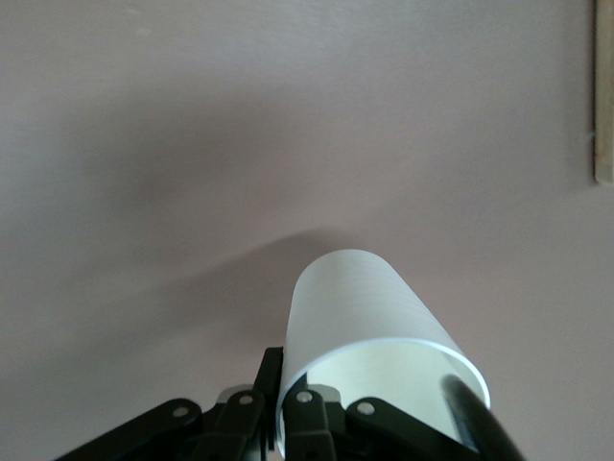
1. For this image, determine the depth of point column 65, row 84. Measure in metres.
0.192 m
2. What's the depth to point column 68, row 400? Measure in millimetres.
268 mm
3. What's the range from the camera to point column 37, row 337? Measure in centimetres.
24.5 cm
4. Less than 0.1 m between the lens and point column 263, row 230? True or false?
false
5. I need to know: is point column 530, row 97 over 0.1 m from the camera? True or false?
true
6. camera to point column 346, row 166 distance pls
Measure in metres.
0.228 m
